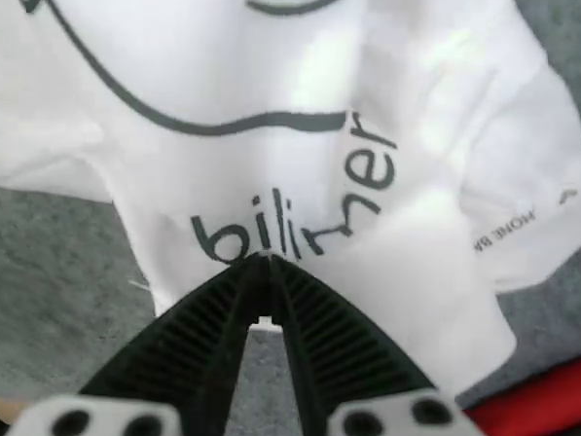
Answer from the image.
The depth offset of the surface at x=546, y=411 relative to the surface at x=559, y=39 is 0.059m.
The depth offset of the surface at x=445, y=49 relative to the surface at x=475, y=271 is -0.035m.
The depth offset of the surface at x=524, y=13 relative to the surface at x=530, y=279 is -0.036m.
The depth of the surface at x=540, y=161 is 0.135m.
